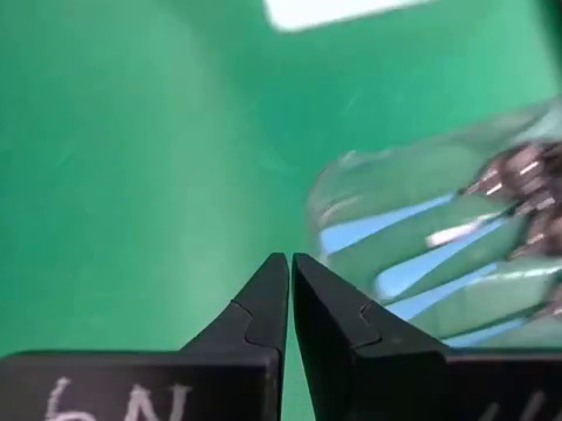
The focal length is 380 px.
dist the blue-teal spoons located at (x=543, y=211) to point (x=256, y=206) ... 228mm
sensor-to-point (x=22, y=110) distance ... 336mm
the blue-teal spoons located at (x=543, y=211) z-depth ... 311mm
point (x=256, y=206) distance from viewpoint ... 320mm
